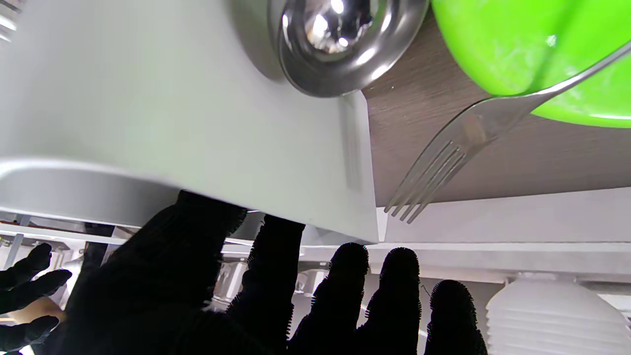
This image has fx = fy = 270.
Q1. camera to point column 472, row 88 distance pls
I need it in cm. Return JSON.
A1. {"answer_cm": 15.9}

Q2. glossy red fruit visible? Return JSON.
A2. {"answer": false}

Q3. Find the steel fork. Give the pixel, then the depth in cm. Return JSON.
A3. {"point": [473, 143], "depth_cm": 9.6}

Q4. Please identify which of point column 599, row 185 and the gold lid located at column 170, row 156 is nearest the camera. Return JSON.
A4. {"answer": null}

